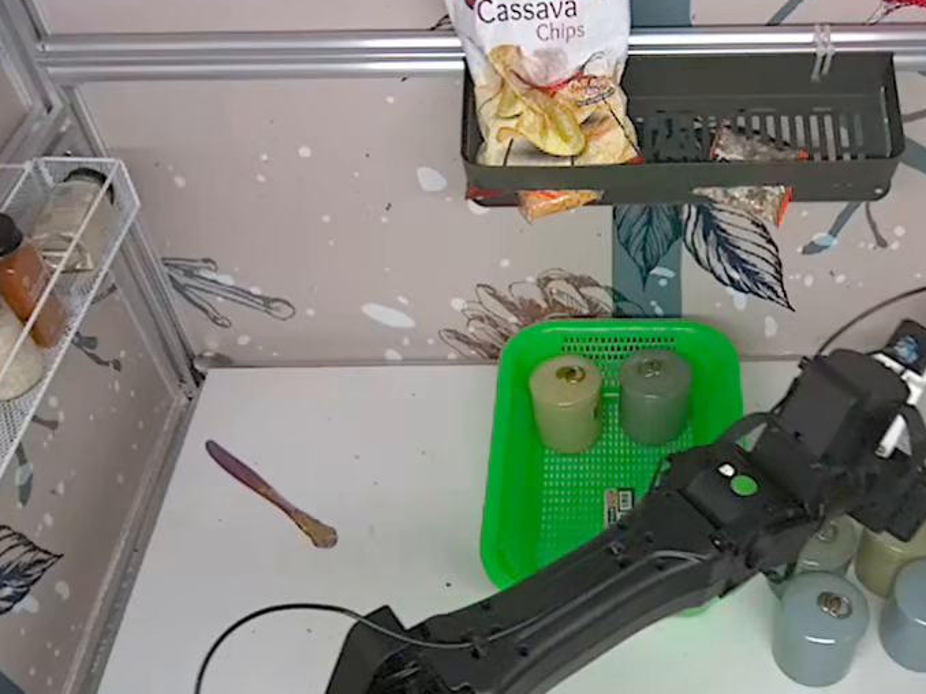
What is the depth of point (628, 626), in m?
0.560
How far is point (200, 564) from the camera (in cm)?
105.0
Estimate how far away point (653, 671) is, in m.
0.962
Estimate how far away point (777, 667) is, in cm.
96.6
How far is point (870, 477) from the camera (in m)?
0.712
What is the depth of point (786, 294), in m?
1.220
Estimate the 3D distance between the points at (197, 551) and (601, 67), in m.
0.653
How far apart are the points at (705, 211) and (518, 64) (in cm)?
34.8
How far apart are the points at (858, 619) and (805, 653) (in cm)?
5.9
